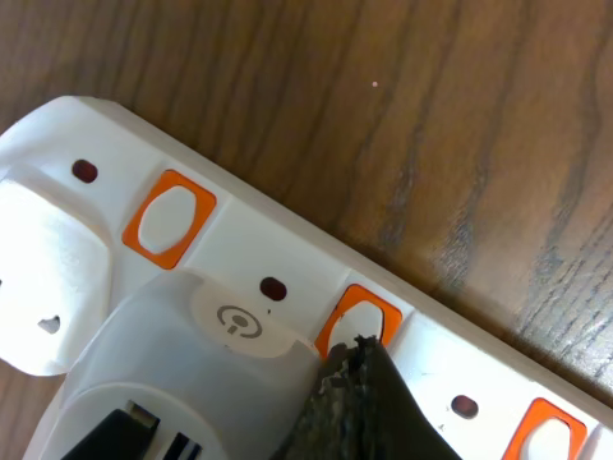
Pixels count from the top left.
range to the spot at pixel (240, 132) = 123 millimeters
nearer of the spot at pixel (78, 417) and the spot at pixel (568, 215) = The spot at pixel (78, 417)
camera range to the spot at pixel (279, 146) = 121 millimeters
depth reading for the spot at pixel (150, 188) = 107 millimeters
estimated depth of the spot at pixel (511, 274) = 114 millimeters
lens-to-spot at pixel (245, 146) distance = 124 millimeters
